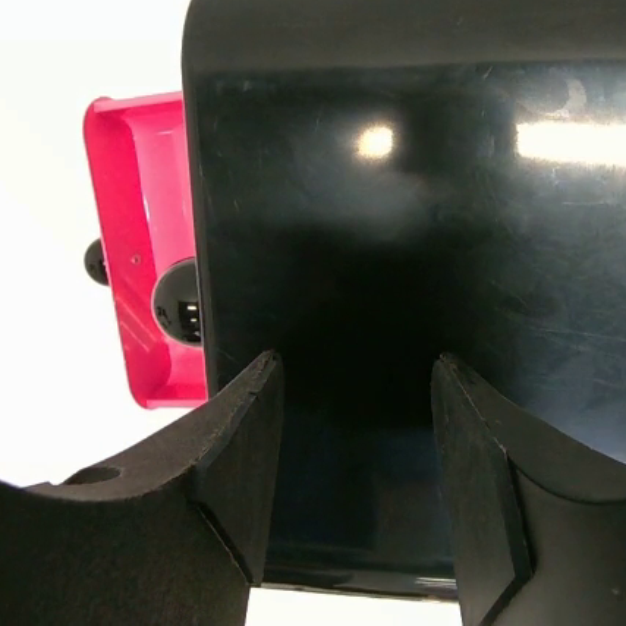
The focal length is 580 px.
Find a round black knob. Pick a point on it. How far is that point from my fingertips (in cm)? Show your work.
Where the fingertips would meet: pixel (357, 365), depth ≈ 14.9 cm
Round black knob: pixel (176, 302), depth ≈ 18.2 cm
Forward = object depth − fingertip depth = 18.2 − 14.9 = 3.3 cm
Right of the fingertips ≈ -5.8 cm
Down from the fingertips ≈ -1.5 cm
Total distance = √(forward² + right² + down²) = √(3.3² + (-5.8)² + (-1.5)²) = 6.8 cm
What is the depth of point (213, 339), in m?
0.156
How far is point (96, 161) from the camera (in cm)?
29.7
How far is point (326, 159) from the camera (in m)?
0.141
